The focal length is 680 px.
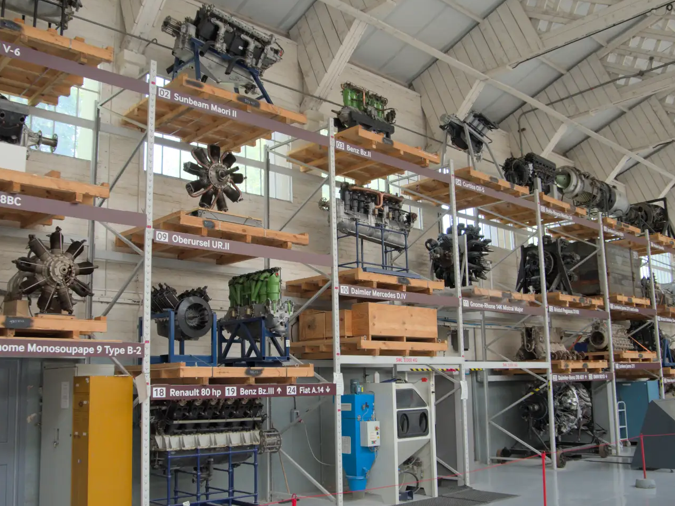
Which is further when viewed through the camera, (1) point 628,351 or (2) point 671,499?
(1) point 628,351

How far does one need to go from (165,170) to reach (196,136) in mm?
786

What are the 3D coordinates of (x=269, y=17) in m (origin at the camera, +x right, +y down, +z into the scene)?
(-1.32, -4.55, 13.08)

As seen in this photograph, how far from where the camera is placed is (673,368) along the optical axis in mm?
20384

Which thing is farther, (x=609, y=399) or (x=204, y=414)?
(x=609, y=399)

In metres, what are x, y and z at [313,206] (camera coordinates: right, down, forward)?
(-0.46, -0.90, 13.03)

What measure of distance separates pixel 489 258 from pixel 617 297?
3275mm

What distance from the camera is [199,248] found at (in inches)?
352

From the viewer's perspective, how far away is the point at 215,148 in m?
10.2

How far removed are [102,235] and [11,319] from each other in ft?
9.72

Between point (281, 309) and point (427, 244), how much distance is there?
5698 millimetres

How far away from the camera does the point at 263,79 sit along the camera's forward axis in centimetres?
1247

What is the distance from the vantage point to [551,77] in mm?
18674

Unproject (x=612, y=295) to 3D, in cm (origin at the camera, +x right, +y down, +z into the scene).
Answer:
(686, 105, 1728)

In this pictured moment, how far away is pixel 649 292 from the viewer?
65.0ft

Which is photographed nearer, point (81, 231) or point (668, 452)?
point (81, 231)

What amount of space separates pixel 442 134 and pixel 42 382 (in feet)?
35.6

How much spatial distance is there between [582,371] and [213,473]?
9.56 meters

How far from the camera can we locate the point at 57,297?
26.6ft

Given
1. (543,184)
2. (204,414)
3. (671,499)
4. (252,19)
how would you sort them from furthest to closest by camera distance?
(543,184)
(252,19)
(671,499)
(204,414)

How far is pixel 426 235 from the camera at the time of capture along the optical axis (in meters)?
15.7

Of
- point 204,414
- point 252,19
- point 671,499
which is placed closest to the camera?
point 204,414

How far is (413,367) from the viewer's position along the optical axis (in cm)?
1283
